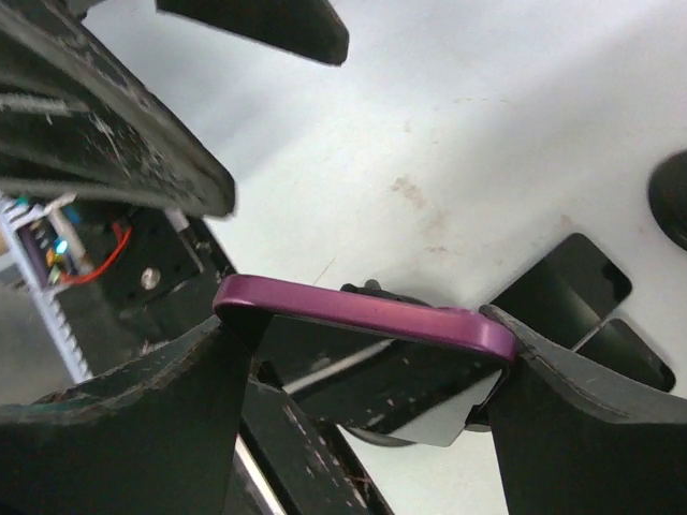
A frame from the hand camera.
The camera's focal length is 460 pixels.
[request] Could you estimate how far pixel (288, 166) is from the camera? Use millimeters. Roughly is fine.
[reply] 424
[request] Is pixel (415, 79) located more distant from the camera compared to pixel (38, 425)? Write 1 for yes and 0 for no.
[reply] 1
[request] distance pixel (657, 104) and pixel (415, 79)
Use millimeters. Roughly is fine.
[reply] 254
